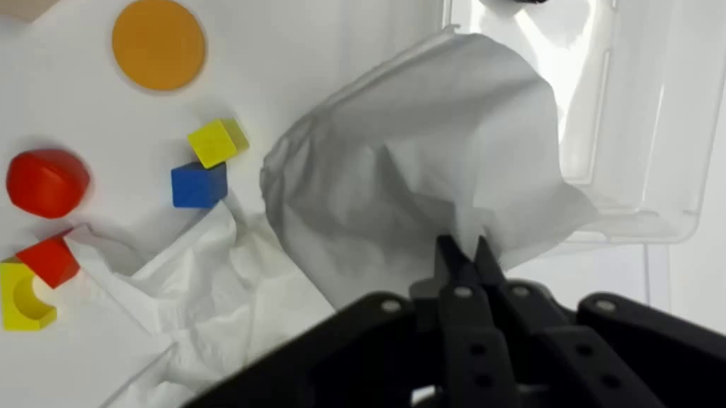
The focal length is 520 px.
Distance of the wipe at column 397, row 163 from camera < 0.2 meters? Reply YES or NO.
YES.
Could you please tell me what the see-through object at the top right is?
It is a clear plastic container.
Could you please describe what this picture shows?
A black robotic gripper is holding a crumpled white tissue or cloth above a white surface, with another crumpled white sheet, several colourful blocks and a clear plastic container nearby.
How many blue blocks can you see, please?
Just one.
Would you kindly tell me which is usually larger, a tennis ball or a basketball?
A basketball is larger than a tennis ball.
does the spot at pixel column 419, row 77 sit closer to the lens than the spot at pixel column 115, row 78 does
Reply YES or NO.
YES.
